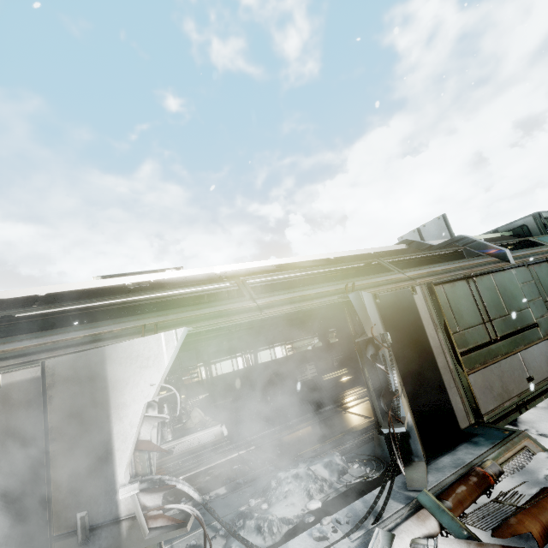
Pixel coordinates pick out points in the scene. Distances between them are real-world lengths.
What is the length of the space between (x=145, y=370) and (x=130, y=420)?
19.4 inches

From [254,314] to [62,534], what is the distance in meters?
3.02

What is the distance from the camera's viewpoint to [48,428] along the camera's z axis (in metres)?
2.71

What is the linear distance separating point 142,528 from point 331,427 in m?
6.29

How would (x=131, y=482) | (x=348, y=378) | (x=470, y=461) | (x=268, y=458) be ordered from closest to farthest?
1. (x=131, y=482)
2. (x=470, y=461)
3. (x=268, y=458)
4. (x=348, y=378)

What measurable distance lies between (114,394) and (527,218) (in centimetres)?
1688

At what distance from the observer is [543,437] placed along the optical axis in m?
4.68

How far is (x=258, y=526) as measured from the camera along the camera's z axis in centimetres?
350

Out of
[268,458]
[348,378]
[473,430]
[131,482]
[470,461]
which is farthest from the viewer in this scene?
[348,378]

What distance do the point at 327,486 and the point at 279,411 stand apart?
20.0 ft

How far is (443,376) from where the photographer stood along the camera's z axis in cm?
514

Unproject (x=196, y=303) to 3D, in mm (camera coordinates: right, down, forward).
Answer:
(-2523, 962, 8922)

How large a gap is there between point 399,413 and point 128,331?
12.7 ft

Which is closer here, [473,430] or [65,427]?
[65,427]

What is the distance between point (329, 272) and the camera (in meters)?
6.99

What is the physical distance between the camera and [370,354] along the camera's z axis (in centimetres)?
402

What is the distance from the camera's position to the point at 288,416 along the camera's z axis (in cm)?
979

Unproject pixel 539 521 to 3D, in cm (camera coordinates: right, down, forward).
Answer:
(270, 252, 279)

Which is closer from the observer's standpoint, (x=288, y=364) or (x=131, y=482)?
(x=131, y=482)

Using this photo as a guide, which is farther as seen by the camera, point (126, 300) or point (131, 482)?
point (126, 300)

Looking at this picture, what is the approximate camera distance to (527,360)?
593 centimetres

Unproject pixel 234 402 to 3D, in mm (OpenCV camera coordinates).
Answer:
(-1652, 5311, 11367)

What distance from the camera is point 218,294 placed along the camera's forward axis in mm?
8969
